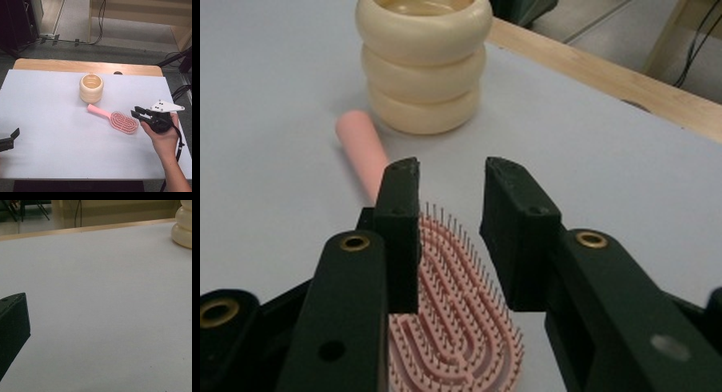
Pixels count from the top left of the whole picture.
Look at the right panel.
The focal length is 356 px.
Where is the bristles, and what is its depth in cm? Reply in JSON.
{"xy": [457, 319], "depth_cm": 20.1}
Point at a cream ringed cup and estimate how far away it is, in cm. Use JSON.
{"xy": [424, 61], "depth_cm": 24.9}
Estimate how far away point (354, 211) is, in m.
0.26
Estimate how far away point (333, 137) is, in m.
0.30
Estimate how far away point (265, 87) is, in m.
0.35
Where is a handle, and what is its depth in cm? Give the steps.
Pixel: (362, 150)
Endpoints: (348, 162), (382, 148)
Size in pixels = sqrt((382 - 348)^2 + (162 - 148)^2) = 37 px
Physical size ≈ 2.8 cm
Distance = focal length * physical size / size in pixels = 356 * 2.8 / 37 = 26.9 cm
